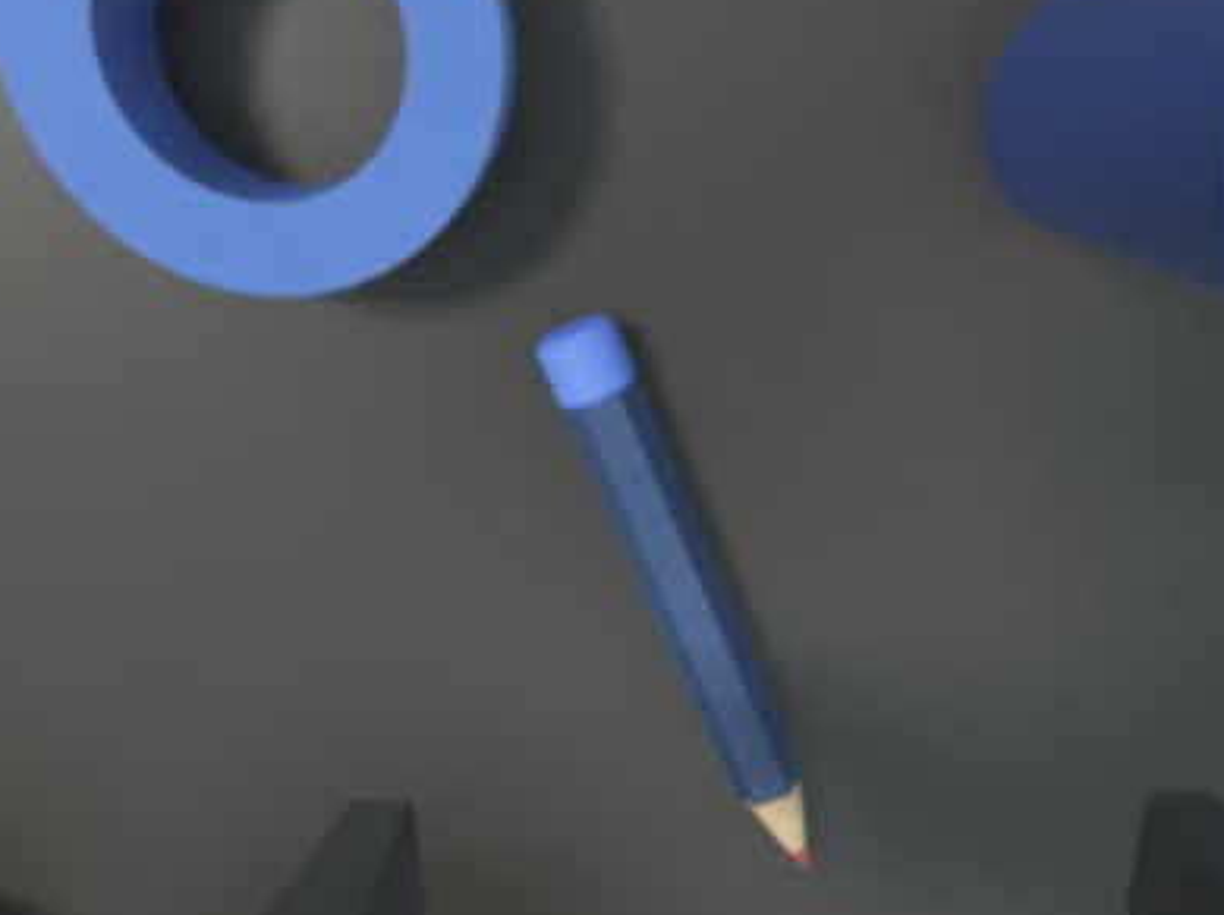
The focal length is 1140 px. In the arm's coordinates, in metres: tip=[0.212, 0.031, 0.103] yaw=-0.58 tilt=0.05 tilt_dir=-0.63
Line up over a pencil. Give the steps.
Pencil: pixel (674, 567)
Spot straight below the gripper: (711, 568)
Offset right in the picture ~ -0.006 m
Offset up in the picture ~ 0.001 m
Picture right, in the arm's axes = (cos(yaw), sin(yaw)) = (cos(-0.58), sin(-0.58)) = (0.836, -0.548)
Picture up, in the arm's axes = (-sin(yaw), cos(yaw)) = (0.548, 0.836)
Move = offset right * picture right + offset up * picture up = -0.006 * (0.836, -0.548) + 0.001 * (0.548, 0.836) = (-0.004, 0.004) m
New position = tip + move = (0.212, 0.031) + (-0.004, 0.004) = (0.208, 0.035) m
Length of the move = sqrt((-0.004)**2 + 0.004**2) = 0.006 m
Lined up before the move (within 0.02 m)? 0.006 < 0.02, so yes
